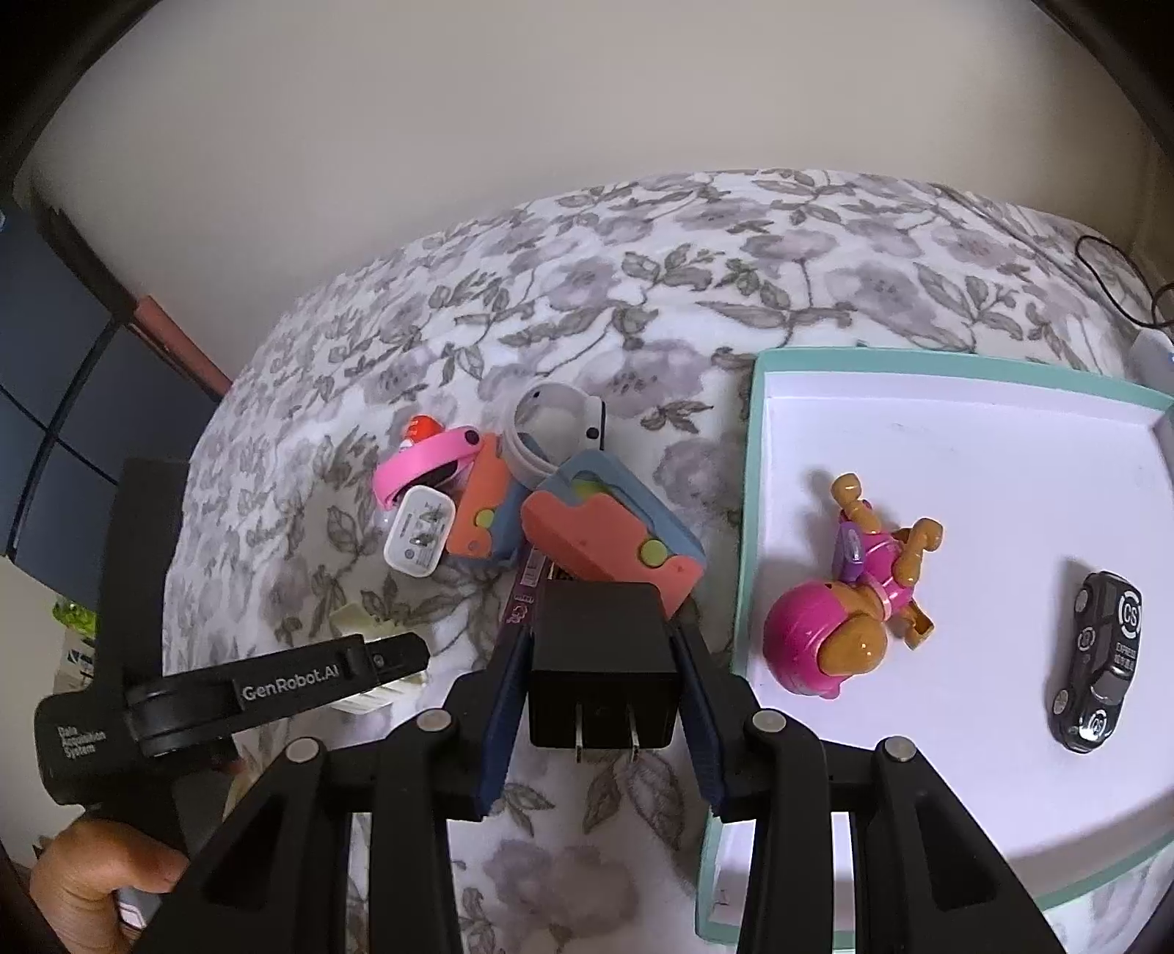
How wide must the gripper open to fit around the black plug adapter, in mm? Tell me briefly. In reality, the black plug adapter is 33 mm wide.
closest to cam between the floral blanket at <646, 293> and the pink toy at <825, 634>? Use a full sentence. Of the floral blanket and the pink toy at <825, 634>, the shallower in depth is the pink toy.
Range to the black plug adapter, in mm? Use a full sentence. In camera coordinates, the black plug adapter has a depth of 97 mm.
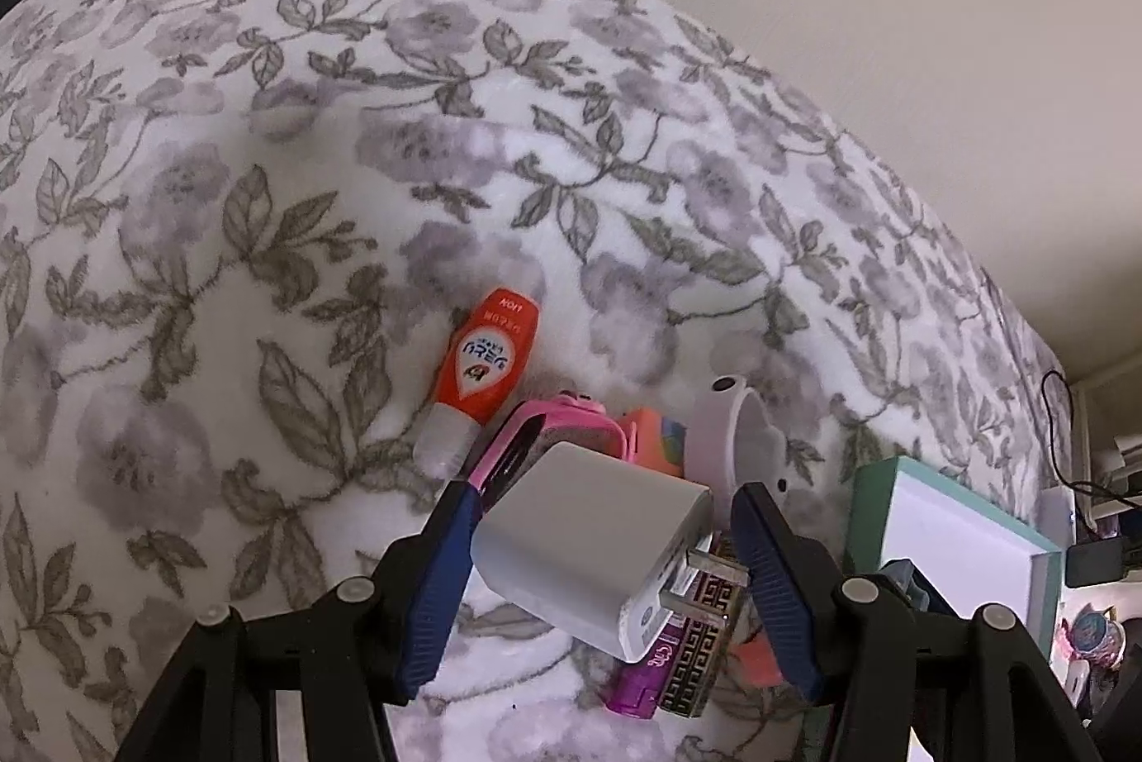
How wide must the gripper open to fit around the orange tube at <482, 366>, in mm? Tell me briefly. In reality, the orange tube at <482, 366> is 27 mm wide.
closest to cam between the floral blanket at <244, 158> and the white plug adapter at <588, 542>? Use a full sentence. Of the floral blanket and the white plug adapter at <588, 542>, the shallower in depth is the white plug adapter.
Range to the orange tube at <482, 366>, in mm? Use a full sentence. In camera coordinates, the orange tube at <482, 366> has a depth of 180 mm.
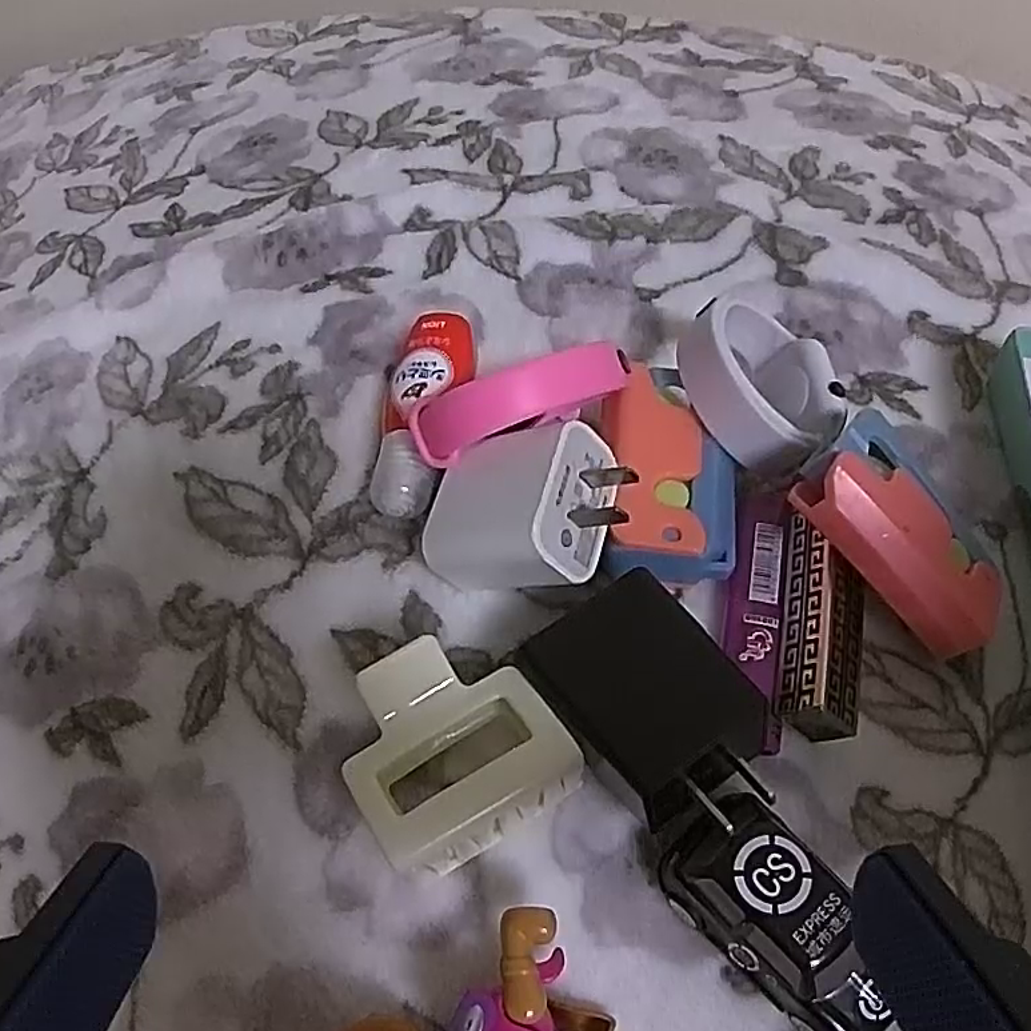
How wide must the gripper open to fit around the white charger, in mm? Tell me briefly. In reality, the white charger is 49 mm wide.
Range to the white charger, in mm? Use a full sentence. In camera coordinates, the white charger has a depth of 204 mm.
